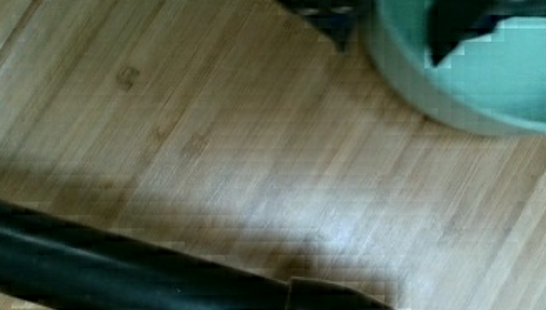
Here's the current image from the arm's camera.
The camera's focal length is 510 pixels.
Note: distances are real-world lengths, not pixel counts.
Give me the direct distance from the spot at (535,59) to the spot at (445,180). My estimate is 5.8 centimeters.
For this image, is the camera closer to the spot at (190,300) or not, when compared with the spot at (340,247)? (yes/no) Yes
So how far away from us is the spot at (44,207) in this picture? It's 19.9 centimeters away.
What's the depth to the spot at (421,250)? Somewhere near 19.7 centimeters.
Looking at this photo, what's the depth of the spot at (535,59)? I'd estimate 19.5 centimeters.
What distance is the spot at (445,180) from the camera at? Close to 19.8 centimeters.
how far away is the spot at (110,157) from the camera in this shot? The depth is 20.0 centimeters.
